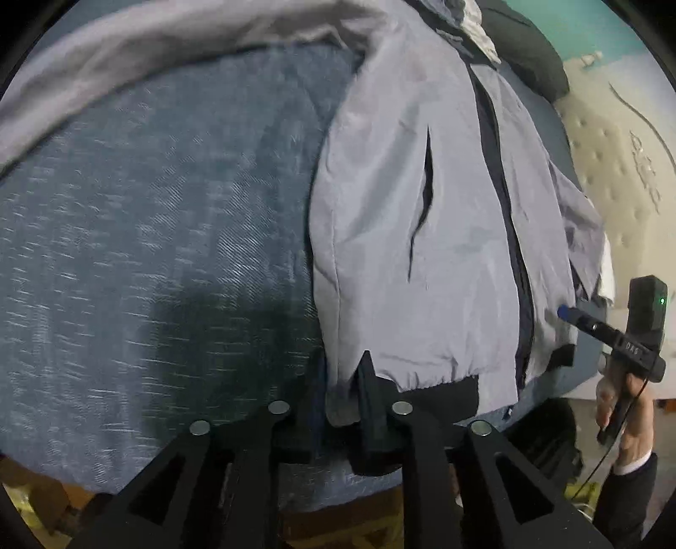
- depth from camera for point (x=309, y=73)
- 16.4 cm
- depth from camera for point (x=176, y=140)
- 11.6 cm
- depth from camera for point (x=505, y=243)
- 23.2 cm
